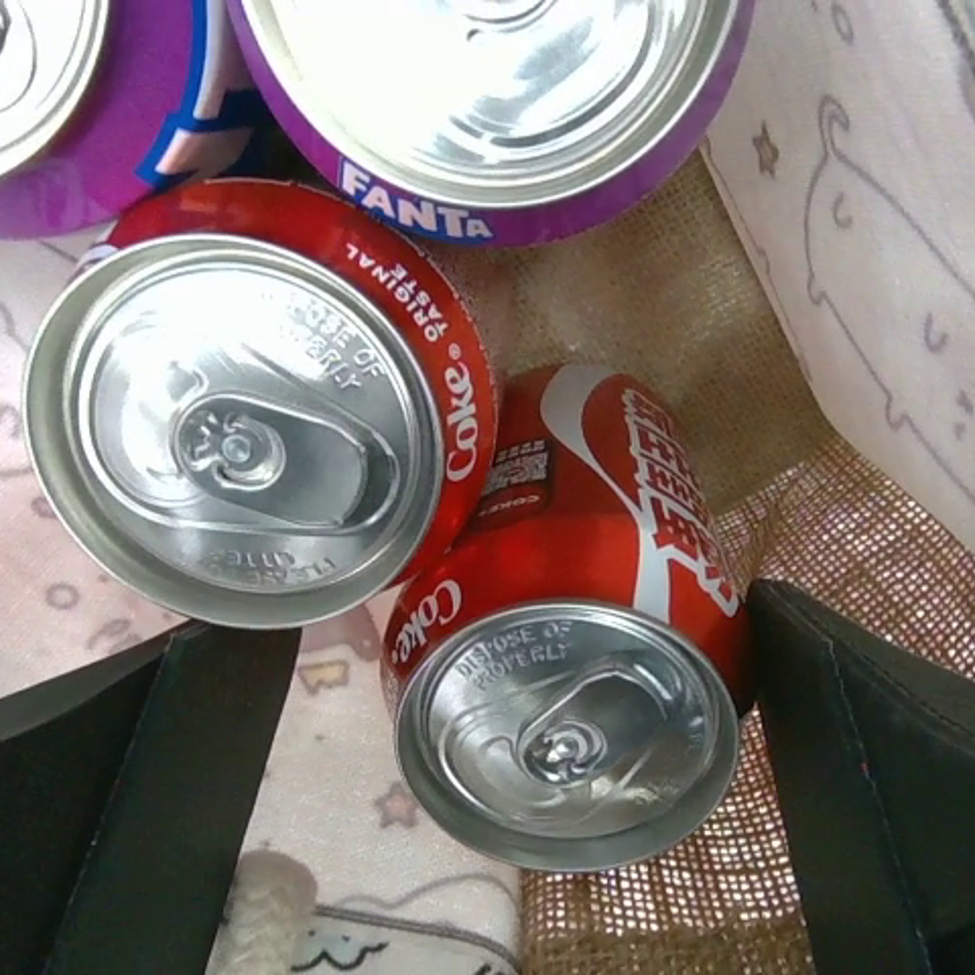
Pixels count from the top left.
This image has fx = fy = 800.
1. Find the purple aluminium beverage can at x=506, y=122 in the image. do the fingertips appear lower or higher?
Lower
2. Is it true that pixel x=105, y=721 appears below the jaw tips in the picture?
Yes
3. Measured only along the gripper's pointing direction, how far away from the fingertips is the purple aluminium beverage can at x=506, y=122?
Approx. 9 mm
